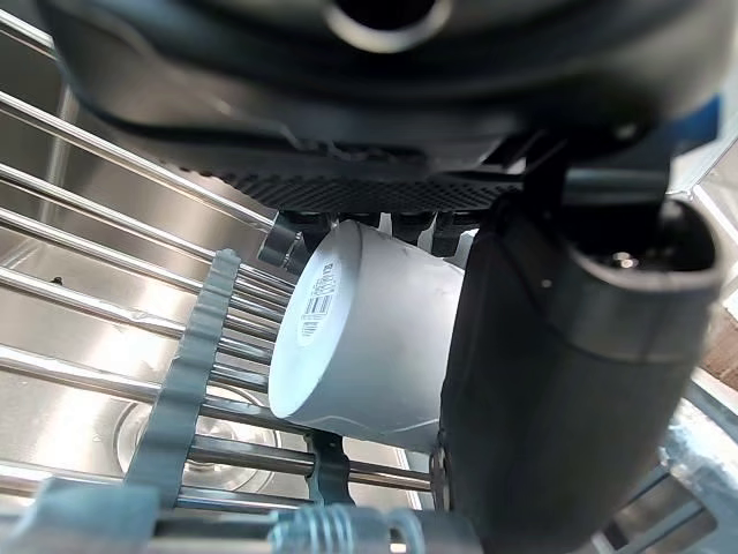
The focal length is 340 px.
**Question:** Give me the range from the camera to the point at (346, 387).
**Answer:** About 85 mm.

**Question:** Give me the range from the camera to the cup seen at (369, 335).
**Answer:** About 85 mm.

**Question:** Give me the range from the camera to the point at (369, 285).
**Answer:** About 89 mm.

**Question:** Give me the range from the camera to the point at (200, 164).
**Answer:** About 58 mm.

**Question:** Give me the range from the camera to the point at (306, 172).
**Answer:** About 61 mm.

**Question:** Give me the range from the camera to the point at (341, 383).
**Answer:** About 85 mm.

